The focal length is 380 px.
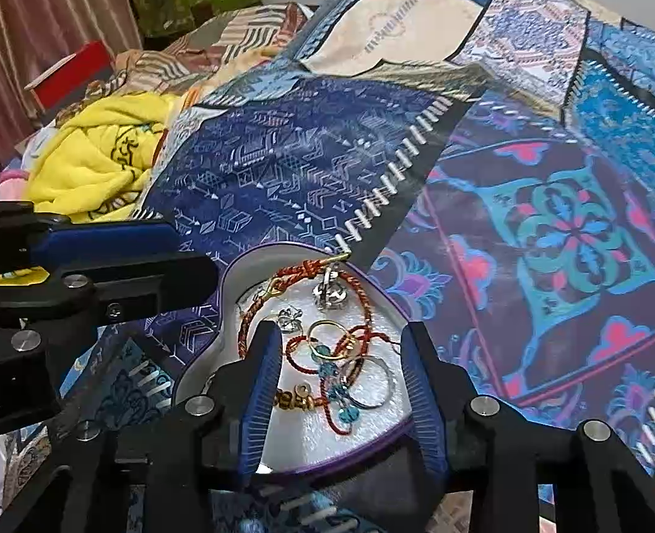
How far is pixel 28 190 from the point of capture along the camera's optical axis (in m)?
0.402

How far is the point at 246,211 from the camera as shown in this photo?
222mm

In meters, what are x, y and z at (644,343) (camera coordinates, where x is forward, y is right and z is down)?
(0.148, 0.167, 0.045)

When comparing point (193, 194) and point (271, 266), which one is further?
point (193, 194)

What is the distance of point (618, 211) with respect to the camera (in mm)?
185

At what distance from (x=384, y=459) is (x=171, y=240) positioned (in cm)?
12.4

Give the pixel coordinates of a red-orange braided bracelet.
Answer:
(287,282)

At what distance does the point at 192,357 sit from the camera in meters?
0.170

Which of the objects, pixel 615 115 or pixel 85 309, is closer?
pixel 85 309

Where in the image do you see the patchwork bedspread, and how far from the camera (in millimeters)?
(533, 214), 189 millimeters

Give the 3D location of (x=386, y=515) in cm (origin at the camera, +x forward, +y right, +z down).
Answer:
(13.0, 2.3, 10.1)

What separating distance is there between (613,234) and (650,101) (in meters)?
0.432

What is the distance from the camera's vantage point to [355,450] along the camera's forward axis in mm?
117

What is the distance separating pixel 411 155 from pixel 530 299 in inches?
4.38

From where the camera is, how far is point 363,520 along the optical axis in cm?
12.8

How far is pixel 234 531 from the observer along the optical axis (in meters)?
0.122

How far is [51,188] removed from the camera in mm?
391

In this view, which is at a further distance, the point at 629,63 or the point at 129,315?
the point at 629,63

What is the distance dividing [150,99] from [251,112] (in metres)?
0.256
